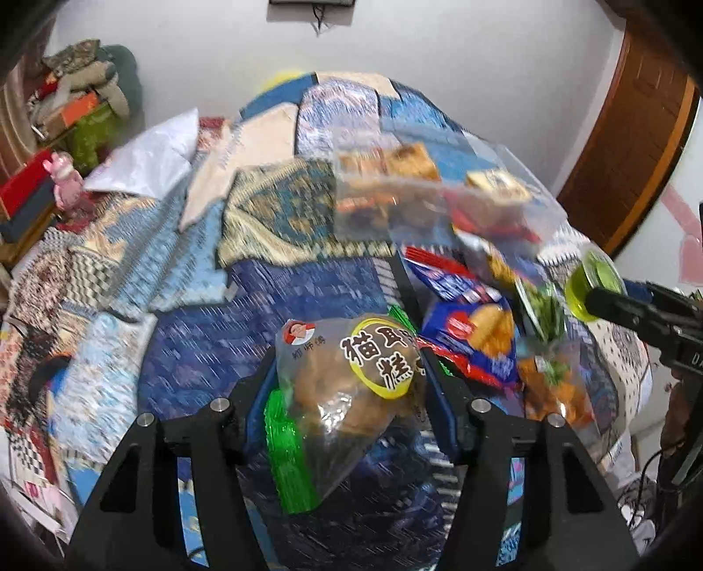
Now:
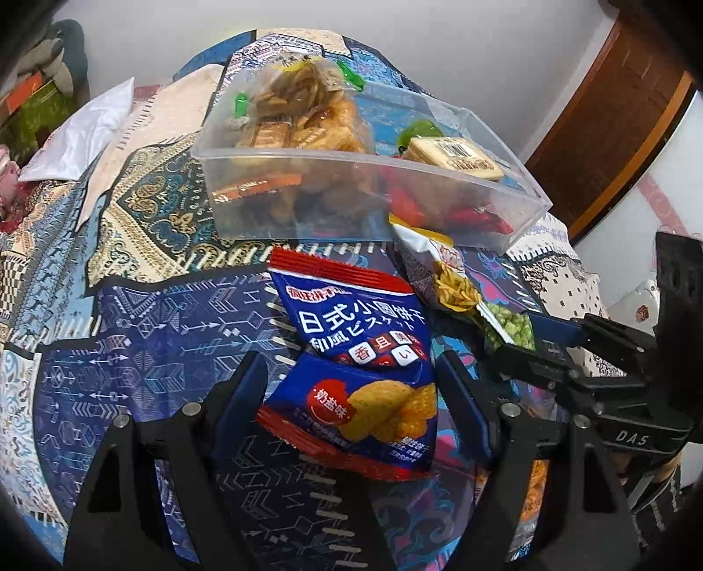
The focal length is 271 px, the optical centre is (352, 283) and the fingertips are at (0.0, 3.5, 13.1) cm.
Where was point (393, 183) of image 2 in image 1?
[454, 204]
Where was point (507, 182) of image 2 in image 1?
[534, 203]
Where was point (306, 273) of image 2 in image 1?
[418, 261]
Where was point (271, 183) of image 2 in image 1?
[375, 200]
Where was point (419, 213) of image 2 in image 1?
[471, 225]
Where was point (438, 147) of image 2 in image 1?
[485, 178]
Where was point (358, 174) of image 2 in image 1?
[434, 196]
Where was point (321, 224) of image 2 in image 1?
[401, 230]
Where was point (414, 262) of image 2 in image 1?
[472, 258]
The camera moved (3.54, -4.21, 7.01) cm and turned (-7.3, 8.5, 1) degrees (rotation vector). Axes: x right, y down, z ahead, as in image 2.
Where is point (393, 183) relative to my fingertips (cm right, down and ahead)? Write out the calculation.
In image 1: (454, 204)
Lens distortion: too large to triangulate
Depth by eye ≈ 14.4 cm
Right of the camera ≈ 2.3 cm
Down from the camera ≈ -5.6 cm
Offset = (right, down, depth) - fingertips = (2.3, -5.6, 14.4) - (0.0, 3.5, 13.1) = (2.3, -9.1, 1.3) cm
Between the fingers? no
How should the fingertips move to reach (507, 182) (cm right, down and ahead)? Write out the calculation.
In image 1: (534, 203)
Lens distortion: too large to triangulate
Depth by eye ≈ 21.1 cm
Right of the camera ≈ 14.6 cm
Down from the camera ≈ -9.5 cm
Offset = (right, down, depth) - fingertips = (14.6, -9.5, 21.1) - (0.0, 3.5, 13.1) = (14.6, -13.0, 8.0) cm
Between the fingers? no
